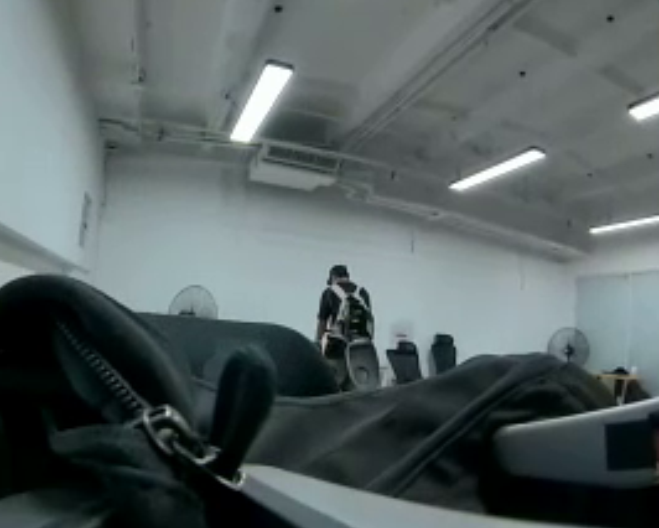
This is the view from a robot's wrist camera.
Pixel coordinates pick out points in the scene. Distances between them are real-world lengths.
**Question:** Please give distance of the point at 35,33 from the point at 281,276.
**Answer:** The distance is about 3.50 m.

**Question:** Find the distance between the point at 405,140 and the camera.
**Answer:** 4.70 m, roughly.

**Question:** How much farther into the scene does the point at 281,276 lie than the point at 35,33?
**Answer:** 3.09 m farther.

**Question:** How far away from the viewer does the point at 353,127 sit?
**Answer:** I'd estimate 4.25 m.

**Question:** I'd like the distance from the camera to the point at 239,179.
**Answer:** That's 4.38 m.

